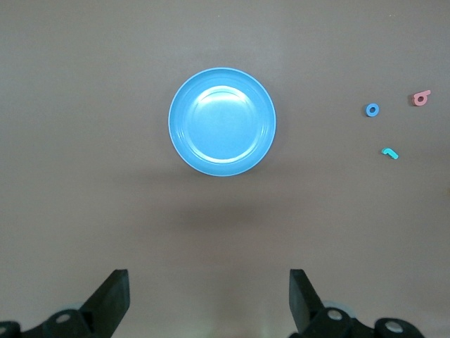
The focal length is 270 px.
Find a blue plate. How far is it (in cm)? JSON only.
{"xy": [222, 120], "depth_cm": 51.7}
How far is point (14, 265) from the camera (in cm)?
57.8
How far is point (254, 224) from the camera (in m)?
0.570
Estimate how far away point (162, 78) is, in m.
0.504
